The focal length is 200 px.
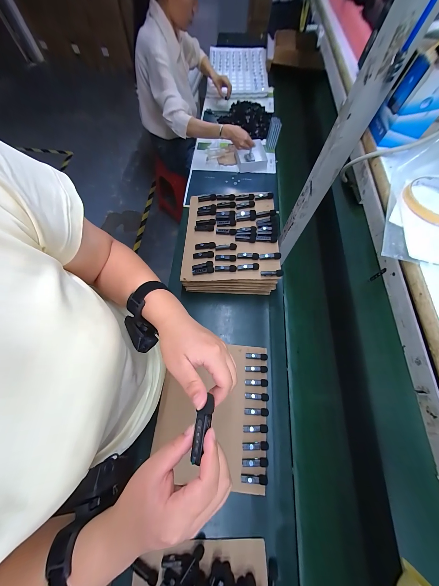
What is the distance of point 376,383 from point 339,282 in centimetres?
33.7

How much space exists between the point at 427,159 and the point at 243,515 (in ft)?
2.576

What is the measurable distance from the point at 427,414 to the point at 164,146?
4.946 feet

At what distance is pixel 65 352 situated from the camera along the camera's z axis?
0.627 ft

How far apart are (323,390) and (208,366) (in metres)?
0.636

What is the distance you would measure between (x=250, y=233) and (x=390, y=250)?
438mm

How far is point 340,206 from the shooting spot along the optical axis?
82.8cm

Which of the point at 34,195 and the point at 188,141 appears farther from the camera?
the point at 188,141

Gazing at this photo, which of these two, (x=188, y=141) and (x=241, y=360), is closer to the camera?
(x=241, y=360)

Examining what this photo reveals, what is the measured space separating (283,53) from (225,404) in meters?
1.710

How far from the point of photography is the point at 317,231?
596mm

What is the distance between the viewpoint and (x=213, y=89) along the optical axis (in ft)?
3.852

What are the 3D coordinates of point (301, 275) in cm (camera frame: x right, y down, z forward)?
(28.7, -6.2, 70.7)

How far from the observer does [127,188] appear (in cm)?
182.2

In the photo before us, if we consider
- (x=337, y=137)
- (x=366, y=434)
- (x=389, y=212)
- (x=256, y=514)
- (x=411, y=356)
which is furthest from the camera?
(x=366, y=434)

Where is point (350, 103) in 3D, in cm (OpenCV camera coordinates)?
(20.2, -29.2, 31.1)

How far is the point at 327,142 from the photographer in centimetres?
37.7

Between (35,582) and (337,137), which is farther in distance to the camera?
(337,137)

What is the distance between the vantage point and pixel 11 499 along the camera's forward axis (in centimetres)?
15.4

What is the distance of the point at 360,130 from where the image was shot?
1.092ft

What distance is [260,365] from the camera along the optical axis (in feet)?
1.982

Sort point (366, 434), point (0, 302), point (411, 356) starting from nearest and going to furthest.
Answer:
point (0, 302)
point (411, 356)
point (366, 434)

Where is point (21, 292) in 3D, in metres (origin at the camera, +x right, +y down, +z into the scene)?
(-0.164, 0.000, 0.167)
